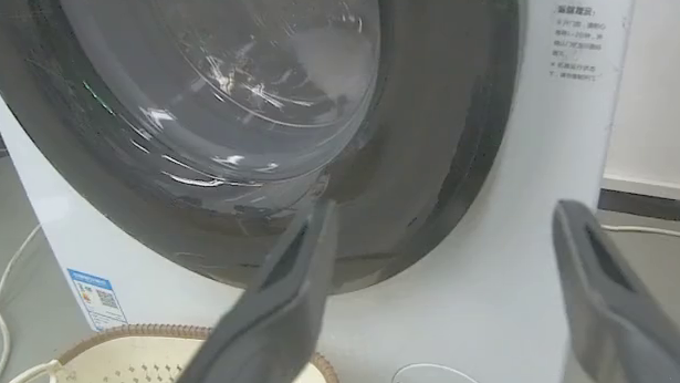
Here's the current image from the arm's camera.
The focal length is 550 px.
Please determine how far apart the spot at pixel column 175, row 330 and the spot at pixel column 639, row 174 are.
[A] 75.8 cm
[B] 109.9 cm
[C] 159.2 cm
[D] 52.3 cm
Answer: [A]
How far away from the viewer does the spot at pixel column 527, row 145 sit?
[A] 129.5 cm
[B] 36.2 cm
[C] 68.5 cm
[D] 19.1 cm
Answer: [B]
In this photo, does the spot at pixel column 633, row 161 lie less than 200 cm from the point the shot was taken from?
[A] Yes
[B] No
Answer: [A]
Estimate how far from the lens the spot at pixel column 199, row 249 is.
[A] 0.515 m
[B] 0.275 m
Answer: [A]
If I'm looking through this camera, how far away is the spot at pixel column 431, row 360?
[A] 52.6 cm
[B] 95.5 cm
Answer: [A]
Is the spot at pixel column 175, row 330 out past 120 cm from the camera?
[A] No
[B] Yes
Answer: [A]
